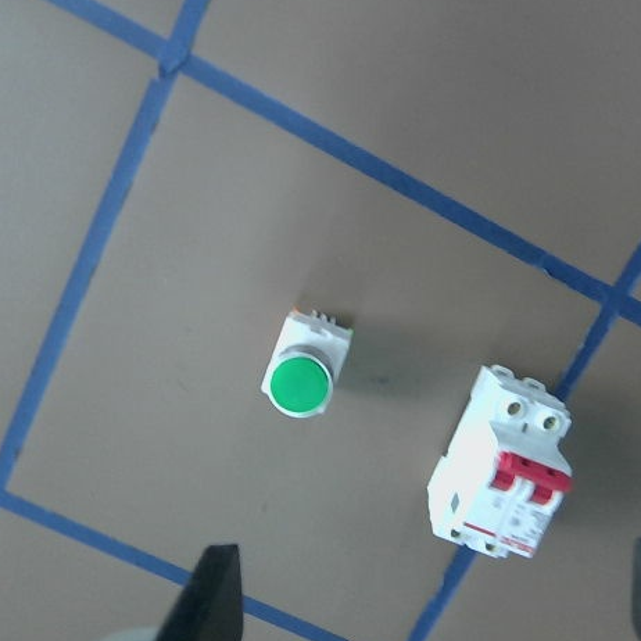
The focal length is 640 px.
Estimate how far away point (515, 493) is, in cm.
26.8
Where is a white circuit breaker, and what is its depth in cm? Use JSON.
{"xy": [496, 490], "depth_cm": 26.7}
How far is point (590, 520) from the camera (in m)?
0.34
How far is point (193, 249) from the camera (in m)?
0.31
